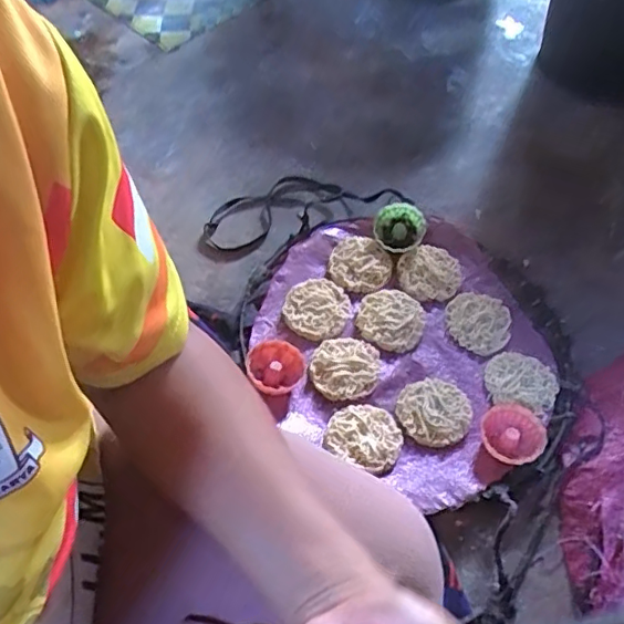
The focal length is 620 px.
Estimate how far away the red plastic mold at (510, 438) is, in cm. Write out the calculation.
Edge pixels: (481, 435), (547, 435)
Physical size: about 6.7 cm
Size in the image = 547 - 481 = 66 px
Depth = focal length * physical size / size in the image = 620 * 6.7 / 66 = 62.9 cm
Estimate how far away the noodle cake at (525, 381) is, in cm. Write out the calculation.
Edge pixels: (483, 371), (557, 394)
Physical size: about 8.4 cm
Size in the image = sqrt((557 - 483)^2 + (394 - 371)^2) = 77 px
Depth = focal length * physical size / size in the image = 620 * 8.4 / 77 = 67.6 cm
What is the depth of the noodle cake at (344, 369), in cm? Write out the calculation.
Edge pixels: (307, 369), (380, 369)
Physical size: about 7.9 cm
Size in the image = 380 - 307 = 73 px
Depth = focal length * physical size / size in the image = 620 * 7.9 / 73 = 67.1 cm
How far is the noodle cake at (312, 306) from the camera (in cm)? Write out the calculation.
Edge pixels: (281, 310), (352, 310)
Physical size: about 8.2 cm
Size in the image = 352 - 281 = 71 px
Depth = focal length * physical size / size in the image = 620 * 8.2 / 71 = 71.6 cm
